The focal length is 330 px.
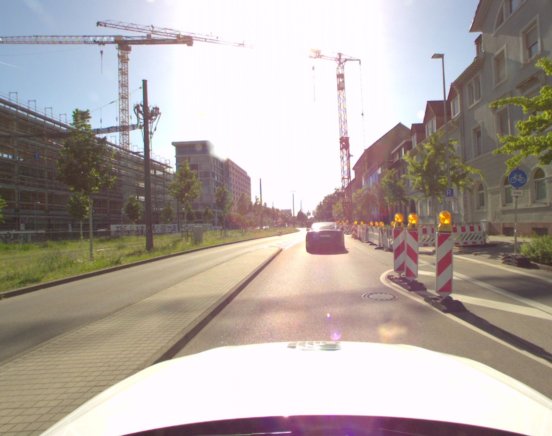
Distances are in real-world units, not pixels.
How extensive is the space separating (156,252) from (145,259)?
5.75 feet

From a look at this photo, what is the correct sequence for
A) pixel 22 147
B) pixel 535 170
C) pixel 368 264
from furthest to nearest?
pixel 22 147
pixel 535 170
pixel 368 264

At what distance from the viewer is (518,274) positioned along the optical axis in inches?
298

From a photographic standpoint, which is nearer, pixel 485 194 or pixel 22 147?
pixel 485 194

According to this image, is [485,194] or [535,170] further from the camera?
[485,194]

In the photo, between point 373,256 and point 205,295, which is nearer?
point 205,295

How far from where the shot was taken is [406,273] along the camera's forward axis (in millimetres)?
7038

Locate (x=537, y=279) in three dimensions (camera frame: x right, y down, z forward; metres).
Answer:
(6.10, 1.42, 6.97)

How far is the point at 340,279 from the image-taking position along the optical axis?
26.5 ft

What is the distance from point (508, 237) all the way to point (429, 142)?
6681 millimetres

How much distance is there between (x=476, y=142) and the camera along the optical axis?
21201mm

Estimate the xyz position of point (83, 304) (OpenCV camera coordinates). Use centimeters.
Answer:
(-370, 166, 677)

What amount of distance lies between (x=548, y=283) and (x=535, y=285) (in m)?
0.49

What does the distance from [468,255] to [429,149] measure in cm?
931

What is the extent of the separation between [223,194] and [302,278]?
26.9 meters

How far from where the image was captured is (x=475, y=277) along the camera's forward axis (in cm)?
748

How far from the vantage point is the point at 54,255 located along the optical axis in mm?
8718

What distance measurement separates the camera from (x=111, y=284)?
8.90m

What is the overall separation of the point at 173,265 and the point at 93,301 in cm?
543

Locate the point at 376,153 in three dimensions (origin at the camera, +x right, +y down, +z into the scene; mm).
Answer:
(19261, -12120, 60124)

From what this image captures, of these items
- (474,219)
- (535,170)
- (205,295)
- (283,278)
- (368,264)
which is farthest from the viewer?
(474,219)

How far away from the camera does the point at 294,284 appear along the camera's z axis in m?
7.66

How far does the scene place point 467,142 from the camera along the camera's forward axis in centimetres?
2220
